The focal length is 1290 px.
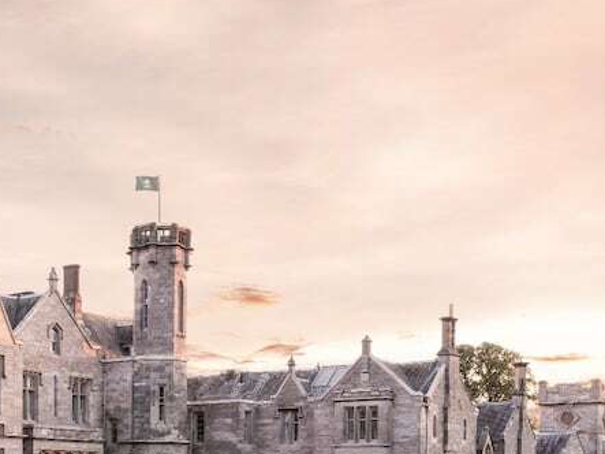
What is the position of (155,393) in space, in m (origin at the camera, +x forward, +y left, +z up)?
(57.08, 6.58, -7.39)

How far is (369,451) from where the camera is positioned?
59076 mm

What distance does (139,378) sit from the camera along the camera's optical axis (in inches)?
2258

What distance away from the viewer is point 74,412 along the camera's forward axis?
182 feet

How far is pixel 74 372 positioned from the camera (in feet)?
182

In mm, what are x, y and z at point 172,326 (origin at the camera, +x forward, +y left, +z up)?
(57238, 5802, -4422)

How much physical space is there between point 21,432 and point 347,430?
52.9 feet

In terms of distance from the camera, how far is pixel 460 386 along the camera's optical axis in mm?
61280

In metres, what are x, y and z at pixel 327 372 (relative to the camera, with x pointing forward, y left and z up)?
(63.71, -1.11, -7.10)

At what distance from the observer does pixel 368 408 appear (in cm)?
5977

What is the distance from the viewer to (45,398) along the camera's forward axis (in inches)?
2116

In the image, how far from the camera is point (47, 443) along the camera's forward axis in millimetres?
53123

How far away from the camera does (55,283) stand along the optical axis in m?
55.8
